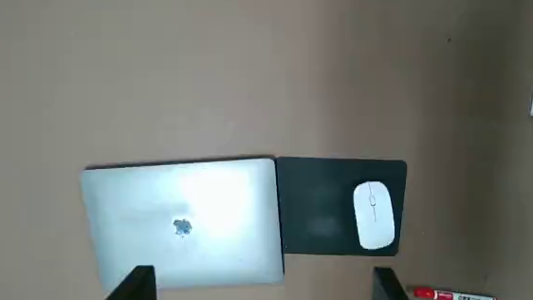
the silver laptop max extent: 0.303 m
